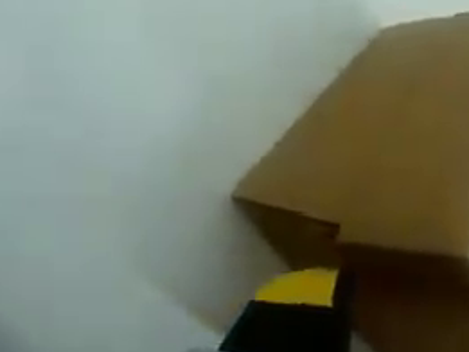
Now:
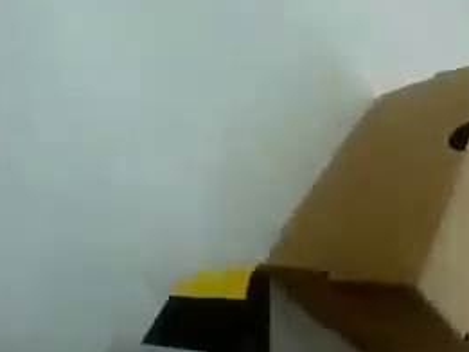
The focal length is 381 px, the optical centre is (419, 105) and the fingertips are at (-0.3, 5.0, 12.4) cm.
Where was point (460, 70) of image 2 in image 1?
out of view
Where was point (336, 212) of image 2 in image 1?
[334, 146]
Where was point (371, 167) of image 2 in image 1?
[377, 101]
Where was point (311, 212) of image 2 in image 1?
[300, 143]
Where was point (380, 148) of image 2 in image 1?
[393, 79]
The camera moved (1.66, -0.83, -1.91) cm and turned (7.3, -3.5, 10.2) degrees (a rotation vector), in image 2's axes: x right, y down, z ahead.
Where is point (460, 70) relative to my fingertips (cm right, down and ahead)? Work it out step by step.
In image 1: out of view, so can't triangulate
Depth by eye ≈ 24.3 cm
Right of the camera = (x − centre x) × depth ÷ focal length = (460 − 419) × 24.3 ÷ 381 = 2.6 cm
Down from the camera = (y − centre y) × depth ÷ focal length = (70 − 105) × 24.3 ÷ 381 = -2.2 cm
Offset = (right, down, depth) − fingertips = (2.6, -2.2, 24.3) − (-0.3, 5.0, 12.4) = (2.9, -7.2, 11.9) cm
If I closed now, would that point be between the fingertips? no
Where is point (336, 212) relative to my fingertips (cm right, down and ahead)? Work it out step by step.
In image 1: (334, 146)
Lens distortion: small
Corrected for the turn = (334, 146) rotated by (-7.3, 3.5, -10.2) degrees = (369, 208)
Disparity in x = 369 − 336 = 33 px
Pixels from centre = 369 − 419 = -50 px
Depth = (focal length × move right − pixels from centre × move ahead) ÷ disparity = (381 × 1.66 − (-50) × (-1.91)) ÷ 33 = (632.46 − 95.5) ÷ 33 = 536.96 ÷ 33 = 16.3 cm
Right of the camera ≈ -3.7 cm
Down from the camera ≈ 4.8 cm
Offset = (right, down, depth) − fingertips = (-3.7, 4.8, 16.3) − (-0.3, 5.0, 12.4) = (-3.4, -0.2, 3.9) cm
If I closed now, would that point be between the fingertips? no
